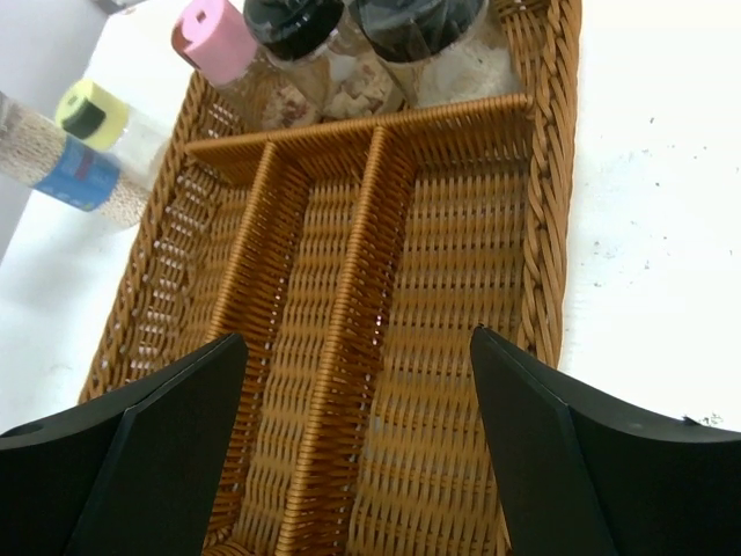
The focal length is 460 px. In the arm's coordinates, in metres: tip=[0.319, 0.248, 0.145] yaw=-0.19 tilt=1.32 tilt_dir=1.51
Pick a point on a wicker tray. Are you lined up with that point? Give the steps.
Wicker tray: pixel (353, 246)
Where the gripper would land if it went straight down: (465, 395)
Offset right in the image ≈ -0.038 m
Offset up in the image ≈ 0.074 m
Image right, in the arm's axes = (cos(yaw), sin(yaw)) = (cos(-0.19), sin(-0.19)) = (0.982, -0.189)
Image up, in the arm's axes = (-sin(yaw), cos(yaw)) = (0.189, 0.982)
Move = offset right * image right + offset up * image up = -0.038 * (0.982, -0.189) + 0.074 * (0.189, 0.982) = (-0.023, 0.080) m
Target = tip + move = (0.319, 0.248) + (-0.023, 0.080) = (0.296, 0.328) m
Distance to move = sqrt((-0.023)^2 + 0.080^2) = 0.083 m
Lined up (within 0.02 m)? 0.083 >= 0.02, so no
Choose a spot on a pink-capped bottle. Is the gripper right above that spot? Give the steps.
Pink-capped bottle: pixel (212, 37)
Where the gripper would land if it went straight down: (465, 395)
Offset right in the image ≈ -0.103 m
Offset up in the image ≈ 0.209 m
Image right, in the arm's axes = (cos(yaw), sin(yaw)) = (cos(-0.19), sin(-0.19)) = (0.982, -0.189)
Image up, in the arm's axes = (-sin(yaw), cos(yaw)) = (0.189, 0.982)
Move = offset right * image right + offset up * image up = -0.103 * (0.982, -0.189) + 0.209 * (0.189, 0.982) = (-0.062, 0.225) m
Target = tip + move = (0.319, 0.248) + (-0.062, 0.225) = (0.257, 0.473) m
Distance to move = sqrt((-0.062)^2 + 0.225^2) = 0.233 m
Lined up (within 0.02 m)? 0.233 >= 0.02, so no
